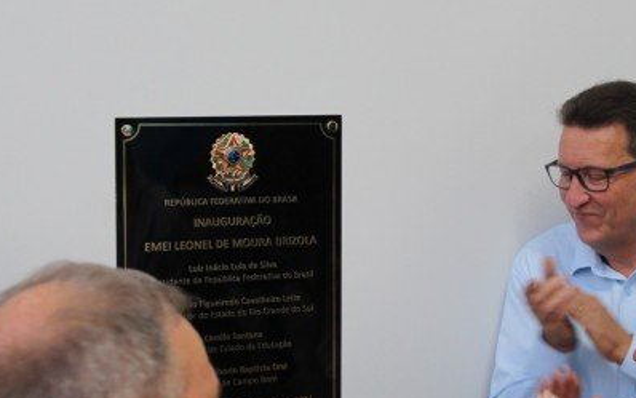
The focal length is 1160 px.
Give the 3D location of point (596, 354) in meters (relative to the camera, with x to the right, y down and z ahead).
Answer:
(0.74, 0.41, 3.04)

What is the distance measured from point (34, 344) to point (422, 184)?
1936 mm

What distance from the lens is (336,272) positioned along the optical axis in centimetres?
305

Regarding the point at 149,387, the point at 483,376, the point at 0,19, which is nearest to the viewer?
the point at 149,387

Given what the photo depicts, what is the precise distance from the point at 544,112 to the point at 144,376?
2169 mm

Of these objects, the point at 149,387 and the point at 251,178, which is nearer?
the point at 149,387

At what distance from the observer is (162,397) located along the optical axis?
134 cm

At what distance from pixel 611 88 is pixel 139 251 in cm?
128

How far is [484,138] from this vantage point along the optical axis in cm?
321

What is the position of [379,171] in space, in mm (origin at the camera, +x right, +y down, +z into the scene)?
(164, -72, 3090)

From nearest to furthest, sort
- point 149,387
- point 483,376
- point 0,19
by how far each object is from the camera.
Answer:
point 149,387 < point 0,19 < point 483,376

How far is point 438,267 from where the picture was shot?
3.18m

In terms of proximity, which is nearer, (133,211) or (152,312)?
(152,312)

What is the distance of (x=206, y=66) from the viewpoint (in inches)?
113

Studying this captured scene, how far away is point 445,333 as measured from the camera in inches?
126

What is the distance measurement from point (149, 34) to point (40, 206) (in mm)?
486

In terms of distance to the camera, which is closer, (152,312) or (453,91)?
(152,312)

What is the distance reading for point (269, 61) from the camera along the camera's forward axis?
2942mm

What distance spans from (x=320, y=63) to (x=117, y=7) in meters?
0.54

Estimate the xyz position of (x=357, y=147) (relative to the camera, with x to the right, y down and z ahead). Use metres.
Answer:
(0.10, -0.13, 3.06)

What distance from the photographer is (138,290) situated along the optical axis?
139 centimetres

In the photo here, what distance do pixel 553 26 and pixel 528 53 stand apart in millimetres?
113

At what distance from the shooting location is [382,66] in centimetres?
307
